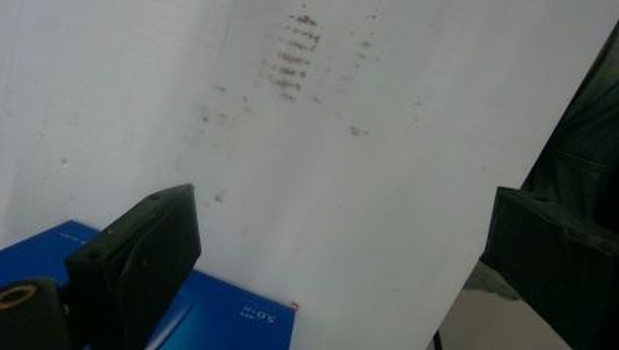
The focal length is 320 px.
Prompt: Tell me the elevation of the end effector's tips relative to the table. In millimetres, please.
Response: The drop is 180 mm.

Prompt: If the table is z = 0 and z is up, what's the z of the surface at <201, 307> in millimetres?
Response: It's 49 mm up.

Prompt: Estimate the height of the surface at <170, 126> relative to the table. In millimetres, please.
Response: It's 0 mm up.

